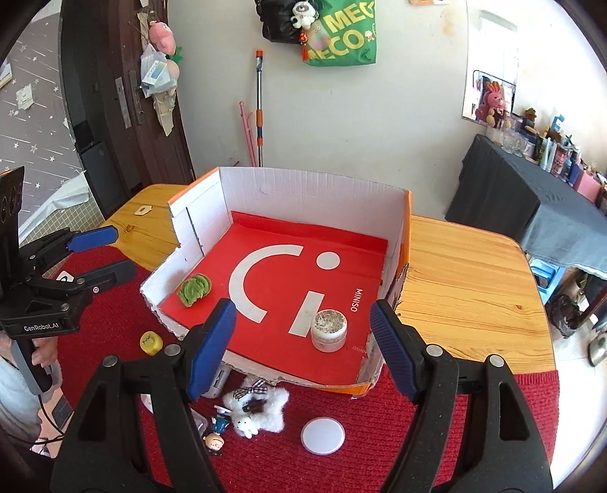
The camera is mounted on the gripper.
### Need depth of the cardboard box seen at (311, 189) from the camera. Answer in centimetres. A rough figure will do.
Roughly 31 centimetres from the viewpoint.

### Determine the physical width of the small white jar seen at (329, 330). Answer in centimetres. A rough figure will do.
Somewhere near 3 centimetres.

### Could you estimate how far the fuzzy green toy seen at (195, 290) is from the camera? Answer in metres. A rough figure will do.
It's about 0.26 metres away.

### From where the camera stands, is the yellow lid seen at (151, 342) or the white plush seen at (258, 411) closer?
That's the white plush.

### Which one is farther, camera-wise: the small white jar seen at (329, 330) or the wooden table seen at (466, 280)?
It would be the wooden table.

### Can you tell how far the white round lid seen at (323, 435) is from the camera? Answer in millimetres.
It's 151 millimetres away.

